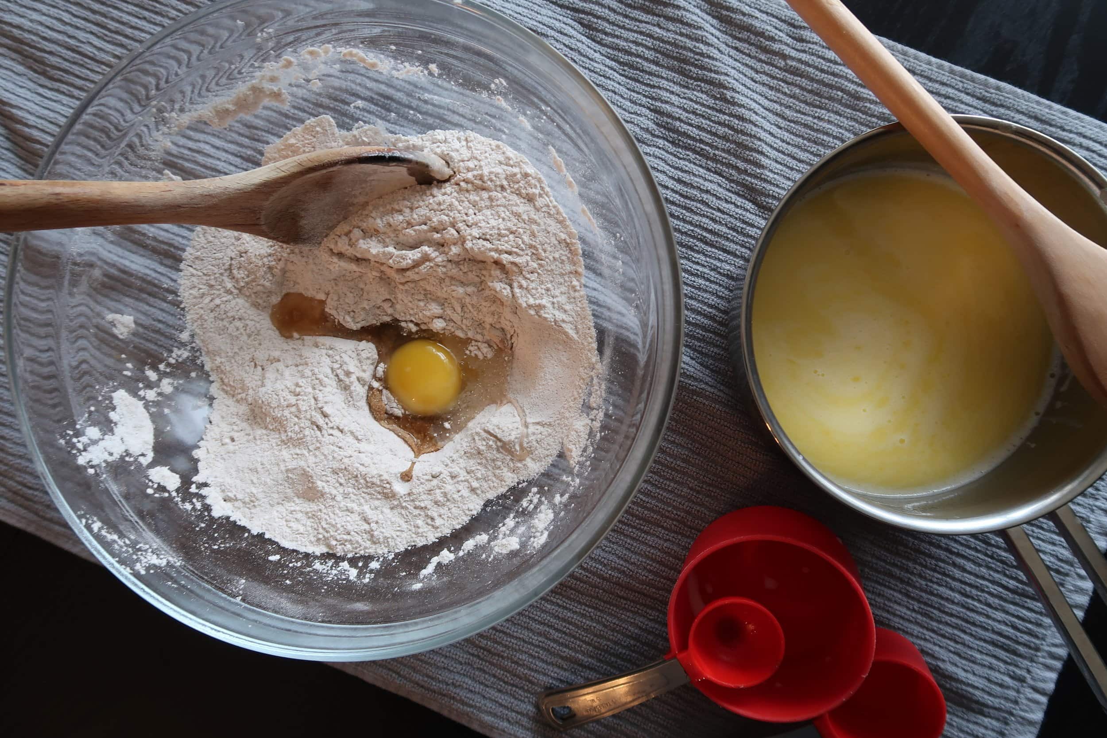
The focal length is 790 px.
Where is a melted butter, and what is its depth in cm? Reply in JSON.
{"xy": [898, 334], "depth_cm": 34.9}
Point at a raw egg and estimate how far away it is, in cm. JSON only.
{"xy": [424, 377], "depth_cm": 35.6}
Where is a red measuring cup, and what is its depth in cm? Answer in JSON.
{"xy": [785, 593], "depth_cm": 36.1}
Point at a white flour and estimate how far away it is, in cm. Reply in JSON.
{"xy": [323, 385], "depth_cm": 34.5}
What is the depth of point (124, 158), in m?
0.343
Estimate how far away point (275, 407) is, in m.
0.340
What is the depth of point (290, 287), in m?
0.353
